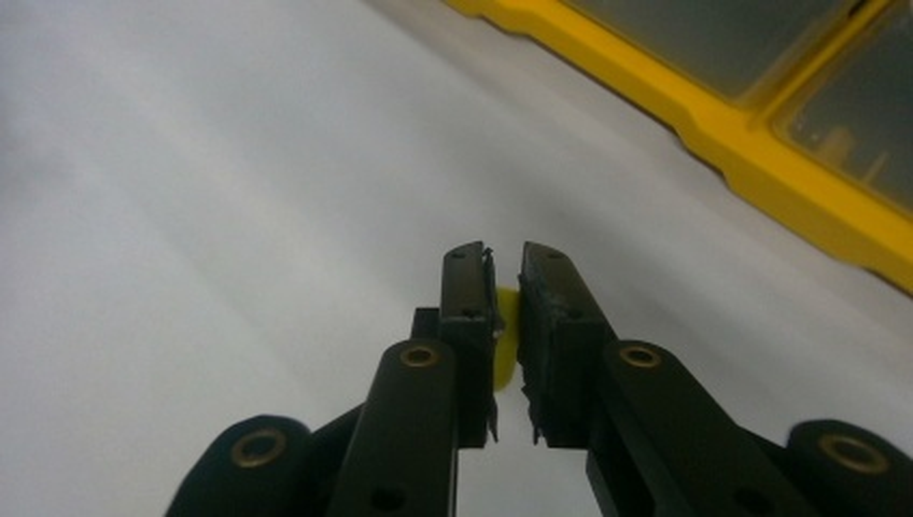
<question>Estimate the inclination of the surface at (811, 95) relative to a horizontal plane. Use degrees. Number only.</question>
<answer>90</answer>
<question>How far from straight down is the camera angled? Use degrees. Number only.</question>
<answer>15</answer>
